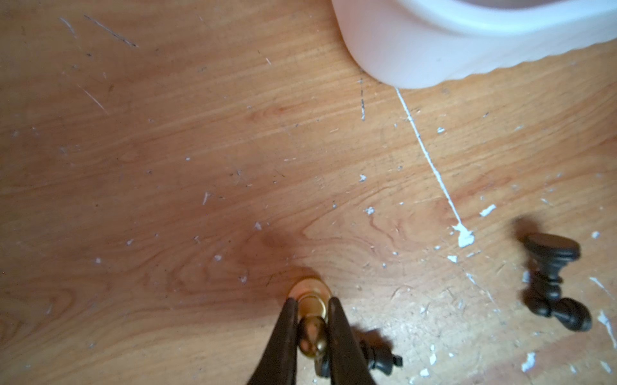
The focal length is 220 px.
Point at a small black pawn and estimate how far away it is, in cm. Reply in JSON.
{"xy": [553, 250], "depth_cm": 11.2}
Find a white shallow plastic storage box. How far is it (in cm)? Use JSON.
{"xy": [418, 43], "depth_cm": 8.2}
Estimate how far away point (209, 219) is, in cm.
12.1
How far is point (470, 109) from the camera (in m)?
0.13
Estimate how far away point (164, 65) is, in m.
0.12
